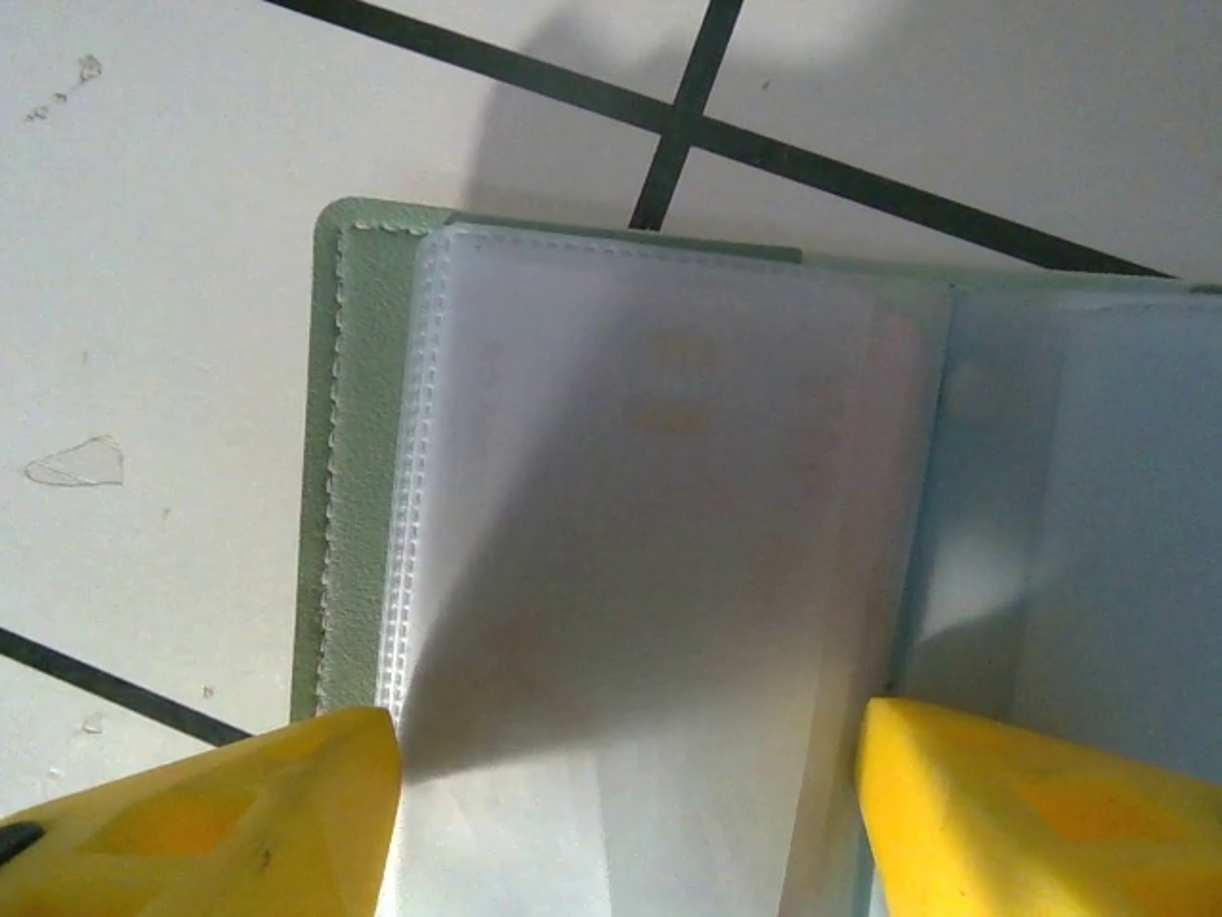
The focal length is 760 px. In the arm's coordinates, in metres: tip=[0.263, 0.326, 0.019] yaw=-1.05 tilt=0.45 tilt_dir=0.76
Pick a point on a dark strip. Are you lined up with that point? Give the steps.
Dark strip: pixel (159, 715)
Spot straight below the gripper: (627, 744)
Error right in the picture ≈ -0.069 m
Error up in the picture ≈ -0.002 m
Picture right, in the arm's axes = (cos(yaw), sin(yaw)) = (cos(-1.05), sin(-1.05)) = (0.498, -0.867)
Picture up, in the arm's axes = (-sin(yaw), cos(yaw)) = (0.867, 0.498)
Move = error right × picture right + error up × picture up = -0.069 × (0.498, -0.867) + (-0.002) × (0.867, 0.498) = (-0.036, 0.059) m
Target = tip + move = (0.263, 0.326) + (-0.036, 0.059) = (0.227, 0.385) m
Distance to move = √((-0.036)² + 0.059²) = 0.069 m
Lined up (within 0.02 m)? 0.069 ≥ 0.02, so no
